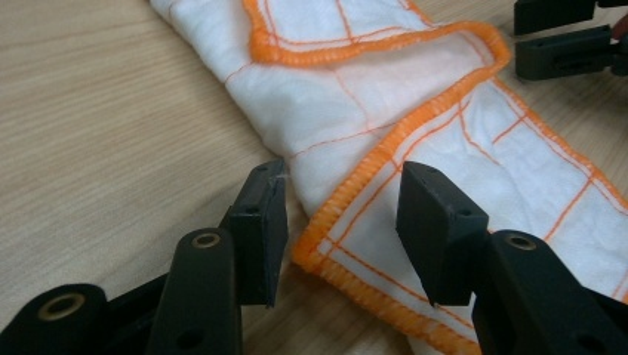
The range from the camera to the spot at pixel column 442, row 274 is 74 millimetres.
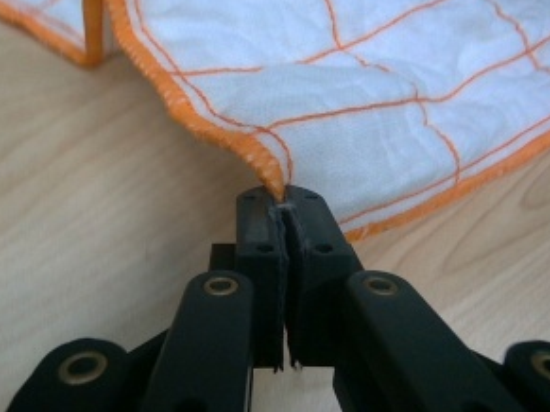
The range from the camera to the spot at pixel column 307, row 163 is 134 millimetres.
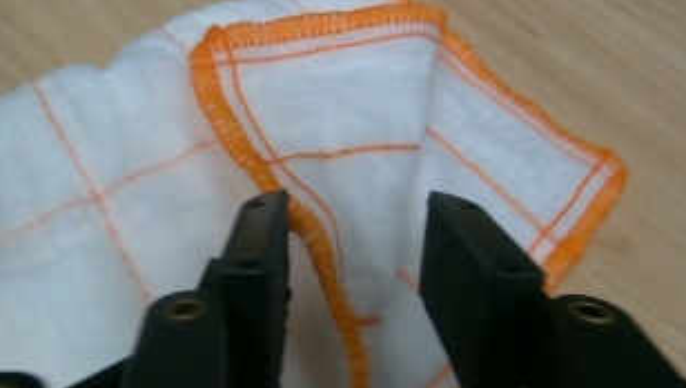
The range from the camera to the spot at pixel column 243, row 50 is 150 millimetres.
